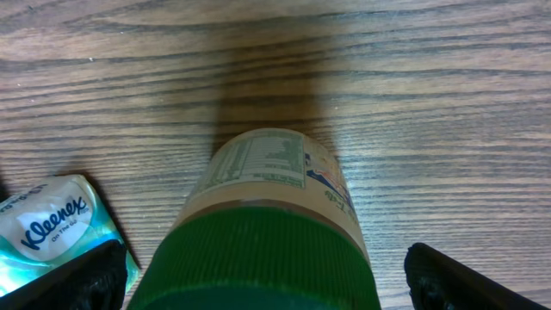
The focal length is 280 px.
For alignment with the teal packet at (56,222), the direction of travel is left.
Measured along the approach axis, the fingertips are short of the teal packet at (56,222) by 0.026 m.
